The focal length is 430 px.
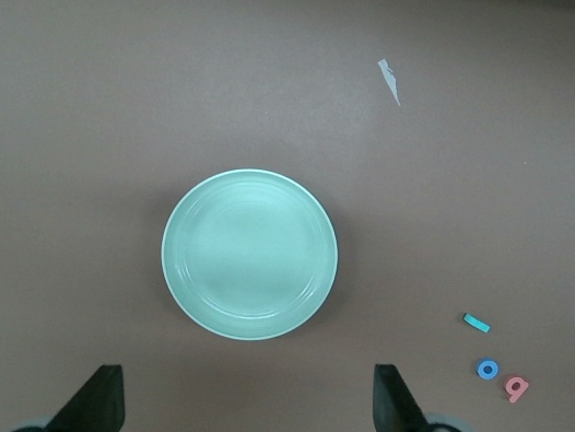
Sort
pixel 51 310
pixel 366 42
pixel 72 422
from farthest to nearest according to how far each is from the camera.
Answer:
1. pixel 51 310
2. pixel 366 42
3. pixel 72 422

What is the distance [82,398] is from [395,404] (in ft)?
0.30

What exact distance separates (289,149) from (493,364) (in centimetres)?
36.6

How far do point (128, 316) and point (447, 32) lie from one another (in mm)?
497

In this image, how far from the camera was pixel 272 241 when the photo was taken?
0.50 meters

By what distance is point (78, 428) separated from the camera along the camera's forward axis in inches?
4.52

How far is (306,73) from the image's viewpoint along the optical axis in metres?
0.47

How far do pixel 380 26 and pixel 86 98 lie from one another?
33.9 cm

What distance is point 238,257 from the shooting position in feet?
1.64

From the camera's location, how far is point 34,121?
474mm

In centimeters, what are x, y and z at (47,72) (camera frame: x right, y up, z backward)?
(-27.1, 16.2, -46.6)

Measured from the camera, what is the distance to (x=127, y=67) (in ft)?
1.53

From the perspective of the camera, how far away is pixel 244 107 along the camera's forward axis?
0.48m

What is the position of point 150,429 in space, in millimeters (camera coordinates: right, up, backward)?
(-176, -273, -536)

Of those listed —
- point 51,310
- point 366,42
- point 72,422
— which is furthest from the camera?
point 51,310

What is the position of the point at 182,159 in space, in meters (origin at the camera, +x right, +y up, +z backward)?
(-0.122, 0.065, -0.485)

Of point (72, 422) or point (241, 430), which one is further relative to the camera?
point (241, 430)

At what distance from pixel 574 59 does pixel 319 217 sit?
33.4cm

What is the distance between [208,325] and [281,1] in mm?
374

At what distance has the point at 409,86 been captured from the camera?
47.7 centimetres

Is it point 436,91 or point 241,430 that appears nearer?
point 436,91

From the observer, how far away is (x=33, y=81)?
1.534ft
